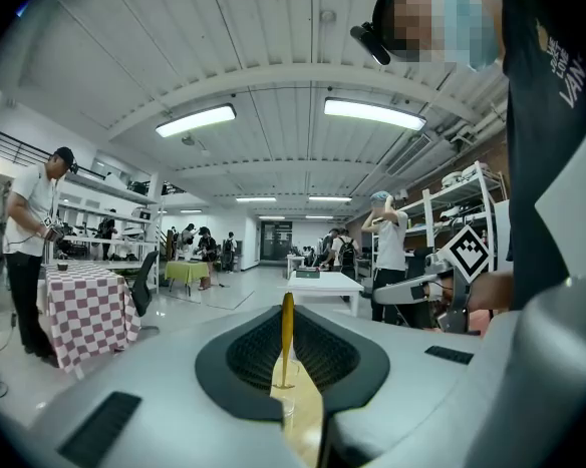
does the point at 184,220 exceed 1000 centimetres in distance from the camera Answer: no
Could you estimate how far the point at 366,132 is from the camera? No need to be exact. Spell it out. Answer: two hundred twenty centimetres
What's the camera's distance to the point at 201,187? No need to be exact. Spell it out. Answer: four hundred forty-nine centimetres
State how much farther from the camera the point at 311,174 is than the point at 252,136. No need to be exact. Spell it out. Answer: one hundred fifty-four centimetres
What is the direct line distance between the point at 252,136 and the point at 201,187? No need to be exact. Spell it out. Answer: three hundred seventeen centimetres
